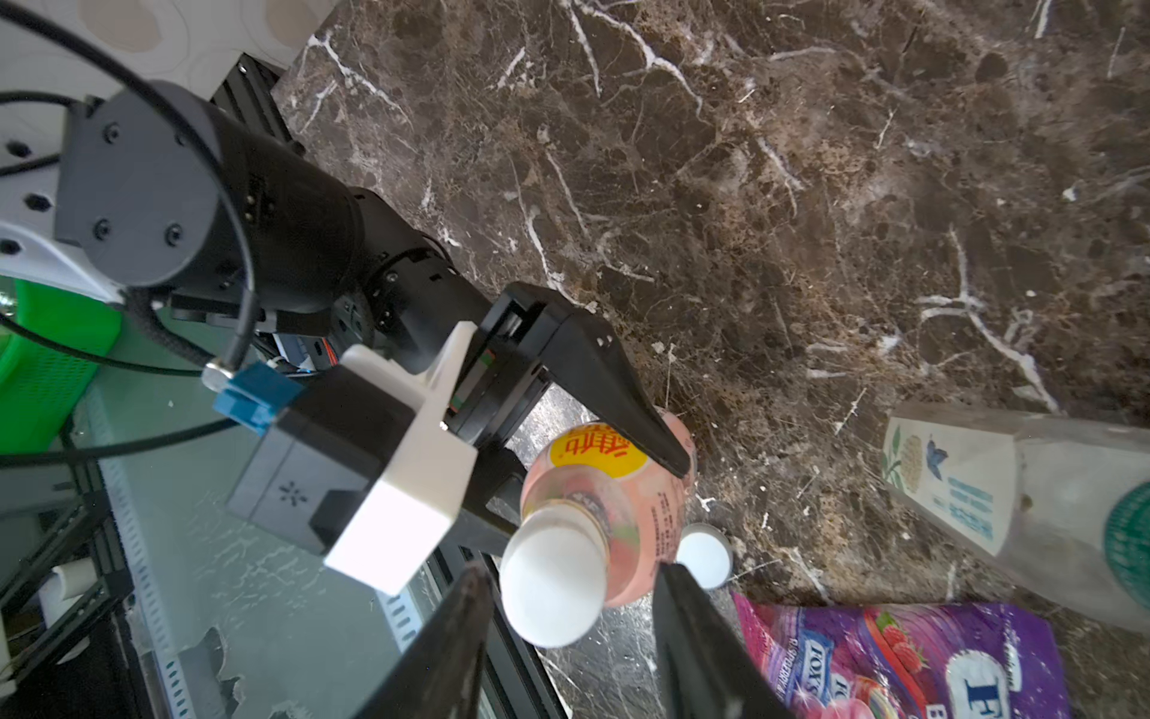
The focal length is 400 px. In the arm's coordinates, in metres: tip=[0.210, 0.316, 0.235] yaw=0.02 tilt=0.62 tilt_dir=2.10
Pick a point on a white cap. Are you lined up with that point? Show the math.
White cap: at (553, 567)
Spot straight below the gripper: (595, 560)
Error right in the picture ≈ -0.011 m
Error up in the picture ≈ -0.003 m
Picture right, in the arm's axes = (cos(yaw), sin(yaw)) = (cos(0.02), sin(0.02)) = (1.000, 0.020)
Picture up, in the arm's axes = (-sin(yaw), cos(yaw)) = (-0.020, 1.000)
Move = error right × picture right + error up × picture up = -0.011 × (1.000, 0.020) + (-0.003) × (-0.020, 1.000) = (-0.011, -0.003) m
New position = tip + move = (0.210, 0.316) + (-0.011, -0.003) = (0.199, 0.313) m
Length of the move = √((-0.011)² + (-0.003)²) = 0.011 m
Lined up (within 0.02 m)? 0.011 < 0.02, so yes
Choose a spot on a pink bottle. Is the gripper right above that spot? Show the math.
Pink bottle: at (601, 505)
Spot straight below the gripper: (595, 560)
Error right in the picture ≈ -0.005 m
Error up in the picture ≈ 0.007 m
Picture right, in the arm's axes = (cos(yaw), sin(yaw)) = (cos(0.02), sin(0.02)) = (1.000, 0.020)
Picture up, in the arm's axes = (-sin(yaw), cos(yaw)) = (-0.020, 1.000)
Move = error right × picture right + error up × picture up = -0.005 × (1.000, 0.020) + 0.007 × (-0.020, 1.000) = (-0.005, 0.007) m
New position = tip + move = (0.210, 0.316) + (-0.005, 0.007) = (0.205, 0.323) m
Length of the move = √((-0.005)² + 0.007²) = 0.009 m
Lined up (within 0.02 m)? 0.009 < 0.02, so yes
